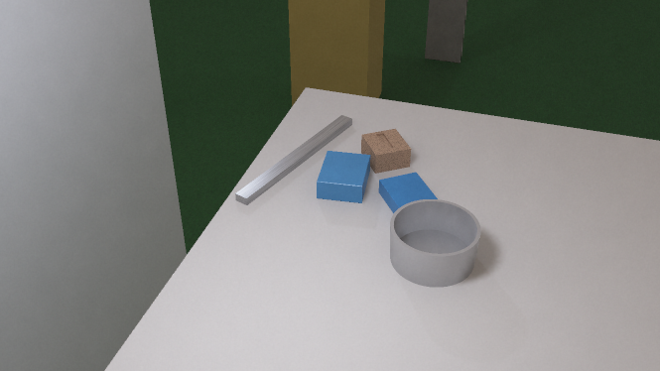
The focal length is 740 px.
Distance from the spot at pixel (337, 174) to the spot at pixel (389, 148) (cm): 10.4
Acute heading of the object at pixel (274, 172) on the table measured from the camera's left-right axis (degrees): 55
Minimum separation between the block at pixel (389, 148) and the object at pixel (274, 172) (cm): 5.9
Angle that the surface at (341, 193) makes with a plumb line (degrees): 0
